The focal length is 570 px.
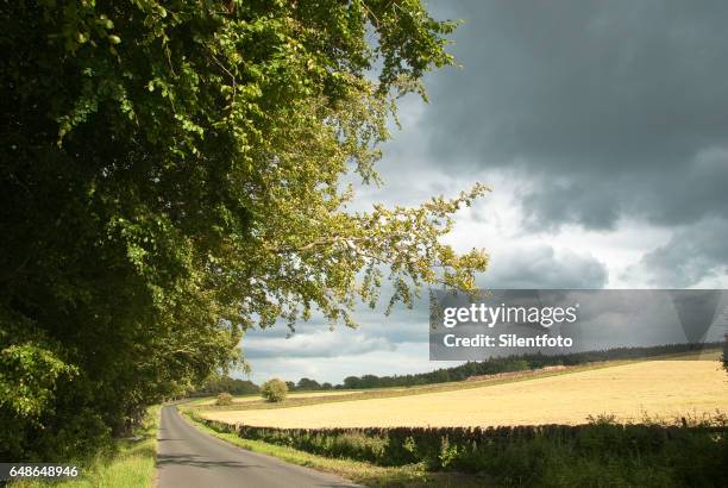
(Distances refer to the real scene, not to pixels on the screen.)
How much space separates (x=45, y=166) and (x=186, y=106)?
8.08ft

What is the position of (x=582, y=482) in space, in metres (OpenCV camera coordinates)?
(4.79, 5.23, 12.60)

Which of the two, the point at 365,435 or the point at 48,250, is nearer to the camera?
the point at 48,250

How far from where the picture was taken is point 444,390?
260 feet

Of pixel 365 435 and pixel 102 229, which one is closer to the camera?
pixel 102 229

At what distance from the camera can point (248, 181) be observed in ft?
42.5

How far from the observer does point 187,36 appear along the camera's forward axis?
8422 millimetres

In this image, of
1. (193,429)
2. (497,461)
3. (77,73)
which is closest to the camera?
(77,73)

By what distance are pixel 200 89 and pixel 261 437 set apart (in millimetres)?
42269

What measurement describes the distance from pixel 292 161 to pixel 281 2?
4554 mm

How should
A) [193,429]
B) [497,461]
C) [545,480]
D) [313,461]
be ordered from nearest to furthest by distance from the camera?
[545,480] → [497,461] → [313,461] → [193,429]

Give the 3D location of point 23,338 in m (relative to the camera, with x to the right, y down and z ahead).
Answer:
(-5.67, 1.57, 9.57)

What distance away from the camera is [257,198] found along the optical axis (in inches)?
518

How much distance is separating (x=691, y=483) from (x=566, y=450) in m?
3.95

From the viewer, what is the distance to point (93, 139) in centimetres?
985

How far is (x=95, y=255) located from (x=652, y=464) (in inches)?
526

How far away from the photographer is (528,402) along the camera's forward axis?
50.1 m

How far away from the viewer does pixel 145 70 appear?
7.72 meters

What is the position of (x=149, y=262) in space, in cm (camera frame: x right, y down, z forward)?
(-353, 30, 945)

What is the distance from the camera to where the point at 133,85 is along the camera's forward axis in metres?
7.72

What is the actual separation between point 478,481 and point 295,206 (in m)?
9.61

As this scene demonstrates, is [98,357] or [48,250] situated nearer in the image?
[48,250]

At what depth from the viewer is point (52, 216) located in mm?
9414
